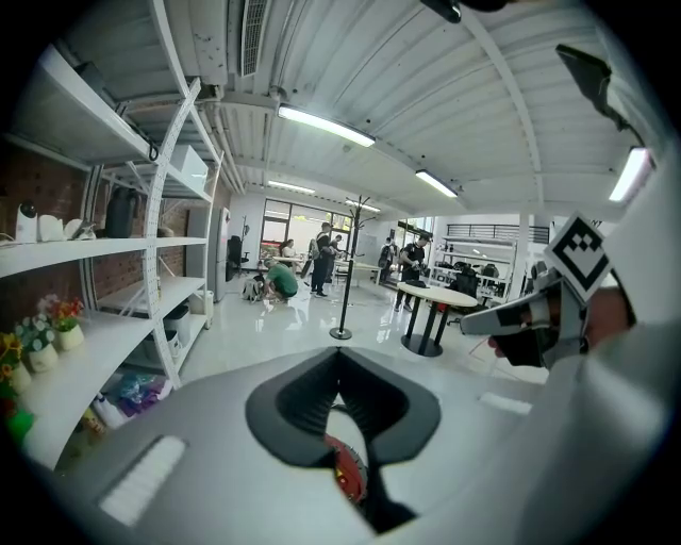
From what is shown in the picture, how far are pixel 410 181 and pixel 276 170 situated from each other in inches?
116.29

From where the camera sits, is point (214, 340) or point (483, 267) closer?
point (214, 340)

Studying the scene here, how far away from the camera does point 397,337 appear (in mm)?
1995

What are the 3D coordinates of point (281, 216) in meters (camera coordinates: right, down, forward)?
(-1.736, -1.654, 4.598)

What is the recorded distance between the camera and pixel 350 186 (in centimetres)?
381.9

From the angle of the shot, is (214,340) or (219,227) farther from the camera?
(219,227)

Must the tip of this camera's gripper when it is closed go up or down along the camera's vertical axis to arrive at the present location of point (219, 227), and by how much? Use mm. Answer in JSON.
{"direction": "up", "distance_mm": 692}

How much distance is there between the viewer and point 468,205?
3.400 metres

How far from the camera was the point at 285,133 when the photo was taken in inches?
81.08

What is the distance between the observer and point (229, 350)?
48.87 inches

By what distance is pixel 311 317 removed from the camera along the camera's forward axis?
7.568 ft

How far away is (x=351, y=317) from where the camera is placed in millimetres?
2533

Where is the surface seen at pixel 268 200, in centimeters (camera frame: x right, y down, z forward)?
(-209.9, -211.5, 438.8)

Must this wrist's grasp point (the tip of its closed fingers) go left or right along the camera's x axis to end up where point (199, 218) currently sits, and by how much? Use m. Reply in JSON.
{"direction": "left", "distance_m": 2.004}

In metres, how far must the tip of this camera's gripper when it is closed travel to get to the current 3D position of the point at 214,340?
1.867

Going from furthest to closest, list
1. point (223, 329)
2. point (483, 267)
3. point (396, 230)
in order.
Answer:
point (396, 230) > point (483, 267) > point (223, 329)

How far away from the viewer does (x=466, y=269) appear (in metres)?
2.673

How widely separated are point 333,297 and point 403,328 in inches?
64.70

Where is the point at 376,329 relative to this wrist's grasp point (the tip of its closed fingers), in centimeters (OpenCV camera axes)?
(52.6, 78.3, 208.6)

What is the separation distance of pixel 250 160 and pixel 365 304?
3959 mm

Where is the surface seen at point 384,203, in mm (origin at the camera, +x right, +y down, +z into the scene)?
(1314, -1930, 4327)

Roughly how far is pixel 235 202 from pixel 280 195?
4.490ft

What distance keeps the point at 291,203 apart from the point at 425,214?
4.207 meters

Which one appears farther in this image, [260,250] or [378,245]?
[378,245]

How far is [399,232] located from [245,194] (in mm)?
5094

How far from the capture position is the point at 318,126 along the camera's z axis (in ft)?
4.736

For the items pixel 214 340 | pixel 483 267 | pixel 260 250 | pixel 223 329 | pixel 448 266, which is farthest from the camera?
pixel 260 250
